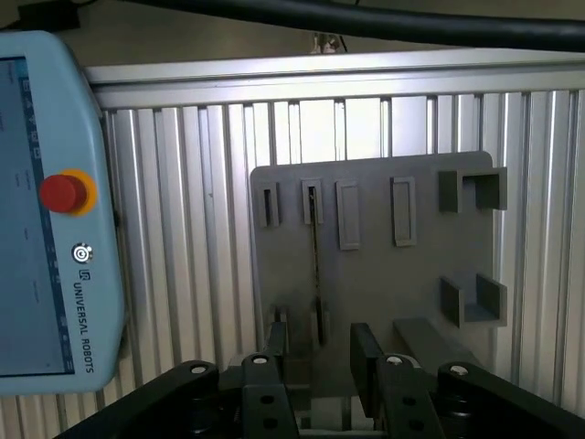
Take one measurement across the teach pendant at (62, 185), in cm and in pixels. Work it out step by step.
Physical size ≈ 28.7 cm
Opposite edges: (62, 42), (62, 392)
Apparent size = 392 − 42 = 350 px
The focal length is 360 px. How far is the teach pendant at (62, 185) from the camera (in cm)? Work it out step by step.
Depth = focal length × physical size / apparent size = 360 × 28.7 / 350 = 29.5 cm
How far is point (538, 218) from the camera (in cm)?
31.7
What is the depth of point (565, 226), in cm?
31.8
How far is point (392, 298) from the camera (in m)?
0.320
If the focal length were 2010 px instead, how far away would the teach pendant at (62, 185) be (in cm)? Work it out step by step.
Depth = focal length × physical size / apparent size = 2010 × 28.7 / 350 = 164.8 cm
